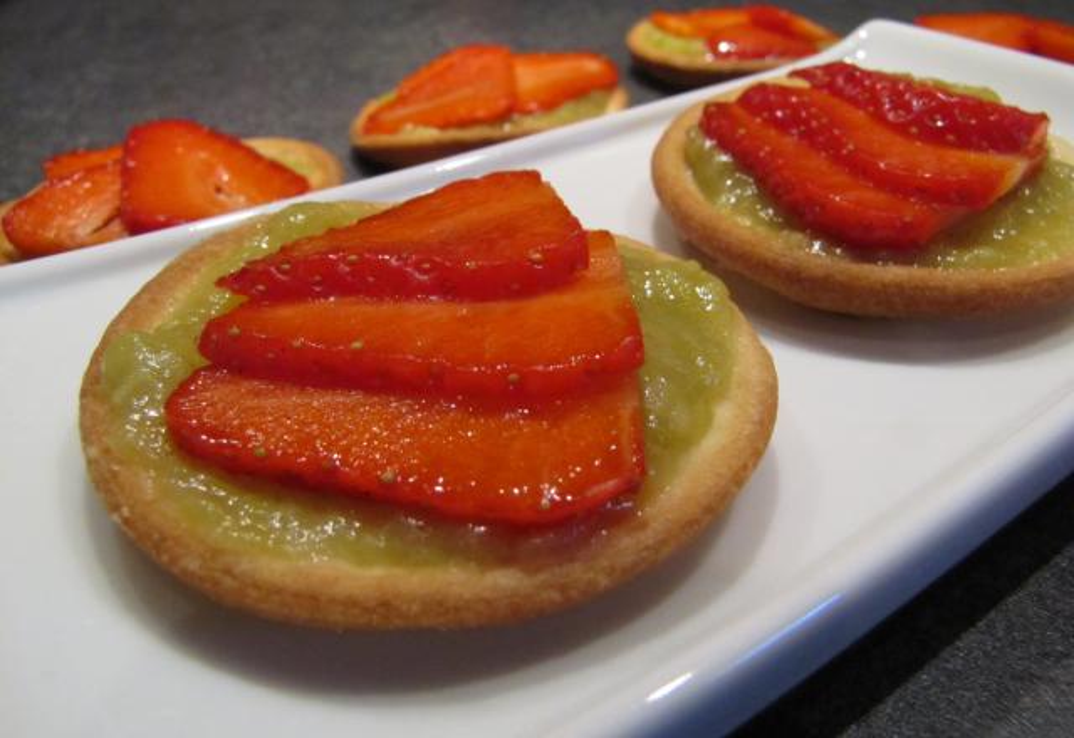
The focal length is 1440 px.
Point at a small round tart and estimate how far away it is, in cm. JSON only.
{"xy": [403, 572], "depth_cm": 14.6}
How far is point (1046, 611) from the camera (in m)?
0.171
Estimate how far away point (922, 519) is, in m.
0.155
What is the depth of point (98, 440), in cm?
15.9
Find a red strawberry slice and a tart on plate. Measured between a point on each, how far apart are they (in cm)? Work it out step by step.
Red strawberry slice: at (420, 445), depth: about 14.8 cm
Tart on plate: at (423, 408), depth: about 15.2 cm
Offset across the image: about 0.4 cm
Depth offset = 15.2 - 14.8 = 0.4 cm
Total distance = sqrt(offset across the image^2 + depth offset^2) = sqrt(0.4^2 + 0.4^2) = 0.6 cm
